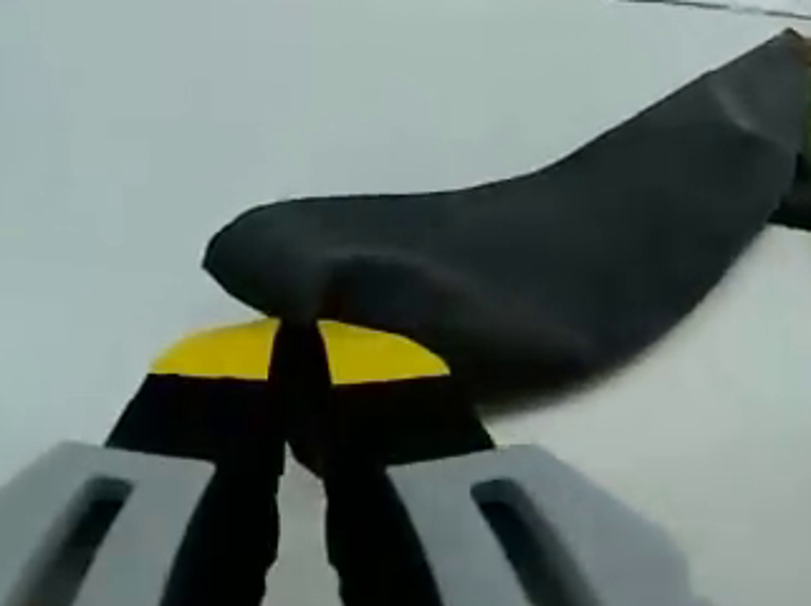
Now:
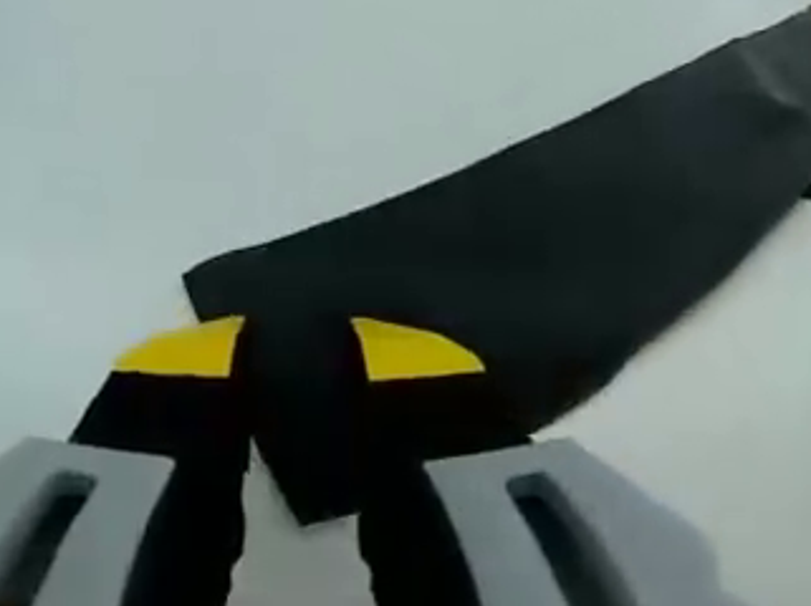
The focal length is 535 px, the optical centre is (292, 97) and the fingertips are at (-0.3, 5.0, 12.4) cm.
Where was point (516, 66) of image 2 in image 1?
[492, 114]
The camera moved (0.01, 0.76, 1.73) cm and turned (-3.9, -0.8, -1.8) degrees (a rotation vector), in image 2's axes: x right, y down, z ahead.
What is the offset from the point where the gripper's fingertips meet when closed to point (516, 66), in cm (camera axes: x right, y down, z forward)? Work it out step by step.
Same point in image 1: (492, 114)
Lens distortion: too large to triangulate
Depth ≈ 23.7 cm
Right of the camera ≈ 10.6 cm
Down from the camera ≈ -1.5 cm
Offset = (right, down, depth) - fingertips = (10.6, -1.5, 23.7) - (-0.3, 5.0, 12.4) = (10.9, -6.5, 11.3) cm
If I closed now, would that point be between the fingertips? no
